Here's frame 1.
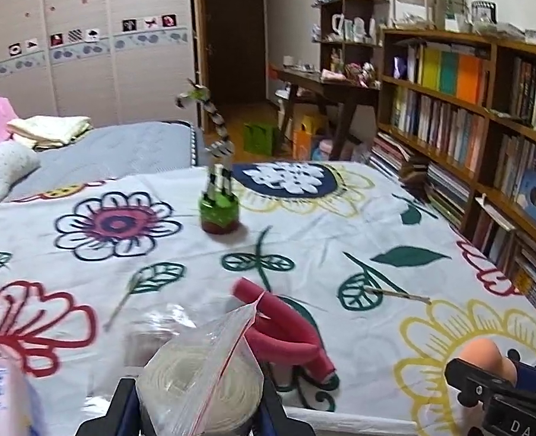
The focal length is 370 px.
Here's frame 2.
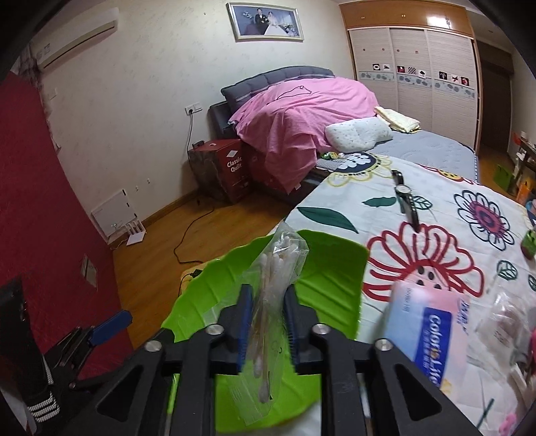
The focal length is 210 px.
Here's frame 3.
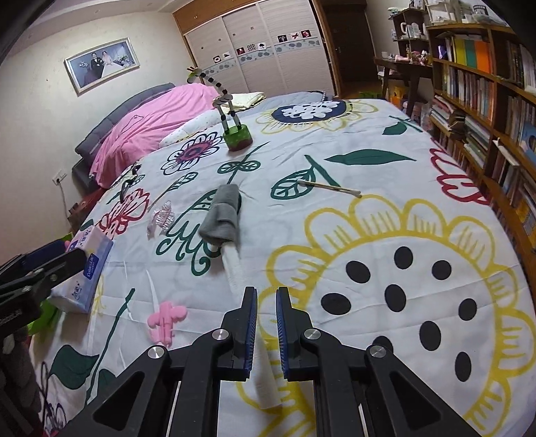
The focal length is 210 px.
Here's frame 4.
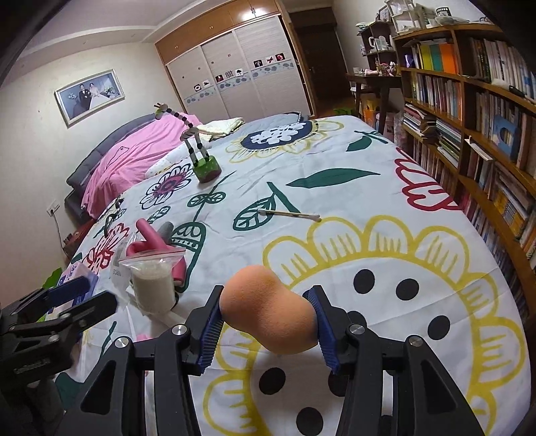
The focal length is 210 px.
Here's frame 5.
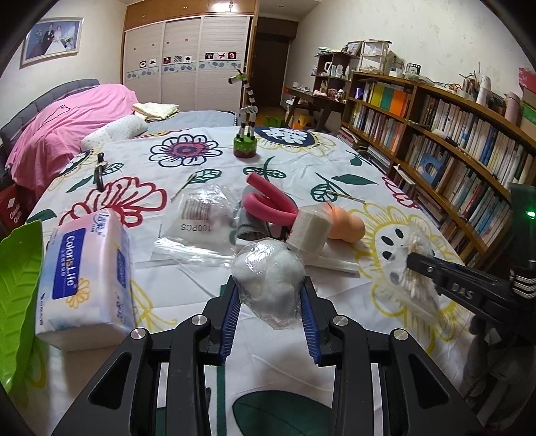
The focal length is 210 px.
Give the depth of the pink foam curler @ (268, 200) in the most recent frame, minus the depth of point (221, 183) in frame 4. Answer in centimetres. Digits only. -8.1
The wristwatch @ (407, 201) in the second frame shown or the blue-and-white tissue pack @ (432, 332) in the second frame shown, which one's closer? blue-and-white tissue pack
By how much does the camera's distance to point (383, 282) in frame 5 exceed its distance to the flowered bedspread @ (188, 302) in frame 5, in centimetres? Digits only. 4.2
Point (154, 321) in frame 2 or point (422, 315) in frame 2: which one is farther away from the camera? point (154, 321) in frame 2
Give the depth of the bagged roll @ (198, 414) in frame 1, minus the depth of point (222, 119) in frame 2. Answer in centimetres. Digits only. -168.8
